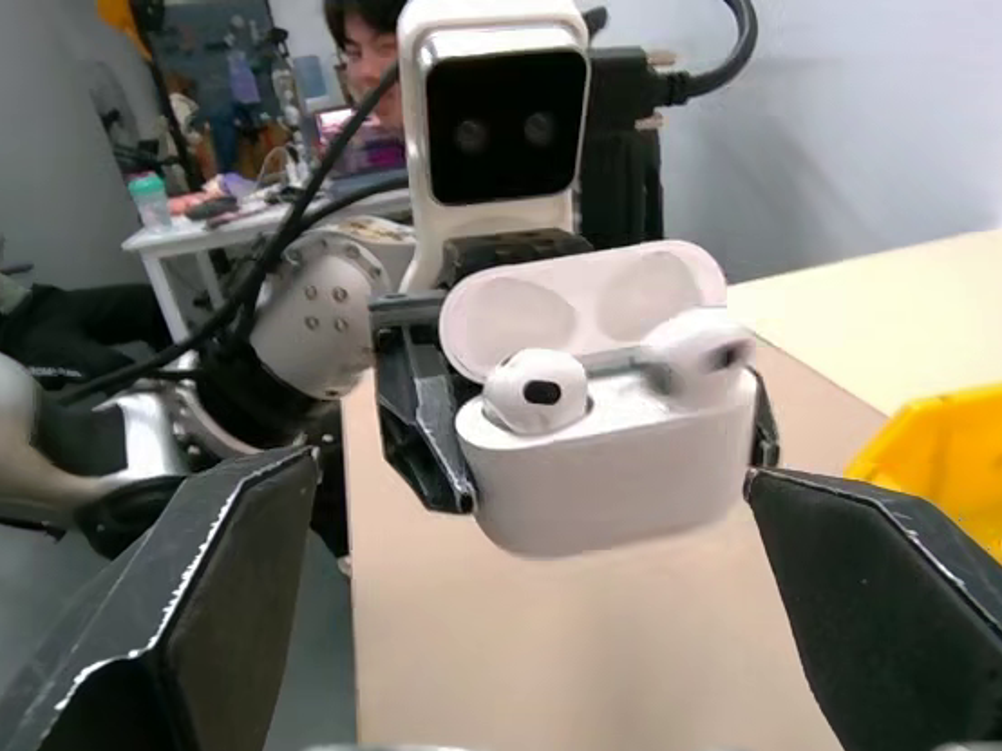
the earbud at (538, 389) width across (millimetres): 17
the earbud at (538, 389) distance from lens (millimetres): 118
